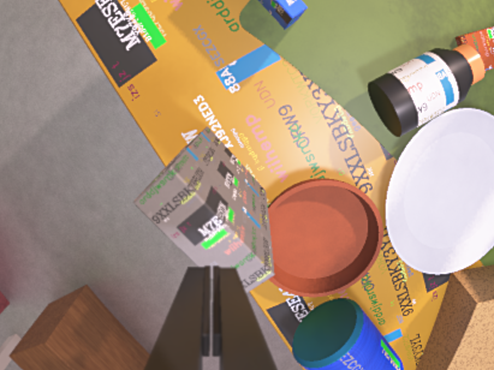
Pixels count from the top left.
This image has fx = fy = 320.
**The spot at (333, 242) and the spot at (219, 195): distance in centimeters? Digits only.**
14.9

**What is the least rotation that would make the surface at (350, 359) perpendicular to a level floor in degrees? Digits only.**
72

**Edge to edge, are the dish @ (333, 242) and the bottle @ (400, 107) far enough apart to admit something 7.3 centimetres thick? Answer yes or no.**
no

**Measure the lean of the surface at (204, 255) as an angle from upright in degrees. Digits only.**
90

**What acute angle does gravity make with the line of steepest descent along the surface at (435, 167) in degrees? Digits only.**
90

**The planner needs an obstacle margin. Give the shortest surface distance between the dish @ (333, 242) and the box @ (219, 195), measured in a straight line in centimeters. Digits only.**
0.5

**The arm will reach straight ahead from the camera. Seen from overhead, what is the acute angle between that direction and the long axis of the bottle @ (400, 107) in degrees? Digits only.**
57

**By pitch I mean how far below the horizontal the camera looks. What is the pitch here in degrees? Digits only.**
72

